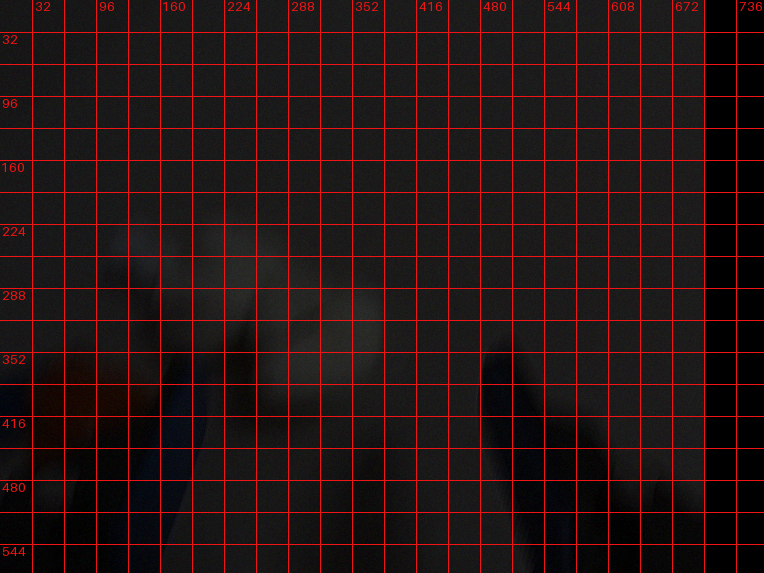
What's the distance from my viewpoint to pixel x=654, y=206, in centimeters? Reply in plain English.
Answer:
Around 17.0cm.
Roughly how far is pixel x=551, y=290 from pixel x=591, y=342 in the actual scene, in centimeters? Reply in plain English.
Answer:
Somewhere around 2.0cm.
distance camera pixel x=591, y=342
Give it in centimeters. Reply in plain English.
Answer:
Somewhere near 15.9cm.
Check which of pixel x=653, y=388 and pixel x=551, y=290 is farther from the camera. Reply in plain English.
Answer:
I think pixel x=551, y=290.
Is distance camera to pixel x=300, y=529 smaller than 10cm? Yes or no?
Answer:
no
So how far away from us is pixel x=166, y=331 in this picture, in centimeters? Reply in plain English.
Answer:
That's 18.9cm.
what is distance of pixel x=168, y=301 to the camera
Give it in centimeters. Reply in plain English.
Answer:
Around 18.7cm.
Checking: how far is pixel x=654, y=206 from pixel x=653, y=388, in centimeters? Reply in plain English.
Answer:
5.8cm
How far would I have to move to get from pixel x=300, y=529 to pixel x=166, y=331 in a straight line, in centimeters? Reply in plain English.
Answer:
Somewhere around 7.5cm.
